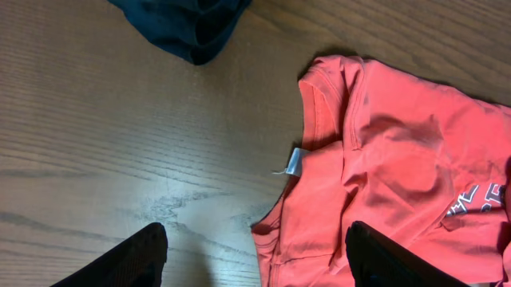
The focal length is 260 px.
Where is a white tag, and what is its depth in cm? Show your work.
Location: (293, 170)
Endpoints: (287, 173), (296, 147)
Size in pixels = sqrt((296 - 287)^2 + (173 - 147)^2) = 28 px
Real size ≈ 3.1 cm
Depth = focal length * real size / size in pixels = 260 * 3.1 / 28 = 28.8 cm
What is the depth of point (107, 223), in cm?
27.3
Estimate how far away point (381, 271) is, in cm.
7.5
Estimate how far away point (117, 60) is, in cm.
24.9
